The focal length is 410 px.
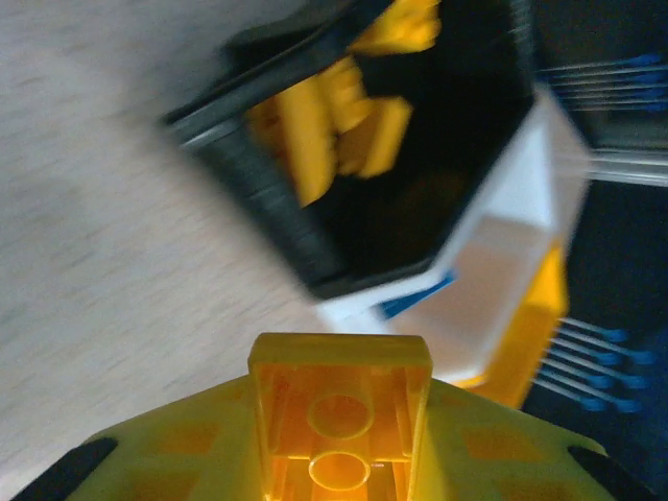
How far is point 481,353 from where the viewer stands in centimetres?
27.1

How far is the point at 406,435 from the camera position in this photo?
80 mm

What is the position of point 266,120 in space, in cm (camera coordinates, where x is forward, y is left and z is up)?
(18.7, 3.1, 6.0)

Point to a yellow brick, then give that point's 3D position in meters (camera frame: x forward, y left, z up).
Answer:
[339,418], at (0.079, -0.001, -0.033)

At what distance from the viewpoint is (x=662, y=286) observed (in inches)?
22.52

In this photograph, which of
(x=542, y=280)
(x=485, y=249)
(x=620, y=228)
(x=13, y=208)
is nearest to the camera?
(x=13, y=208)

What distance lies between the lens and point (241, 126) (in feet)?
0.499

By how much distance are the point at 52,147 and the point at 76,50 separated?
0.036 m

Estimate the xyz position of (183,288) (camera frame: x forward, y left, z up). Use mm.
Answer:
(197, 73, -19)

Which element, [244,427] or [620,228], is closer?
[244,427]

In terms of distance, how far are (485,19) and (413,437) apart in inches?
9.10

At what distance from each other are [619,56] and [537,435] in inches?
17.41

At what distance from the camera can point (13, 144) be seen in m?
0.140

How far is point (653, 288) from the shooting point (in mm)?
578

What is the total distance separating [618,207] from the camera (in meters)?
0.621

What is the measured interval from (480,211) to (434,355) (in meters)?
0.109

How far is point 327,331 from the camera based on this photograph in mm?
278

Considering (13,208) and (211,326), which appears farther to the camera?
(211,326)
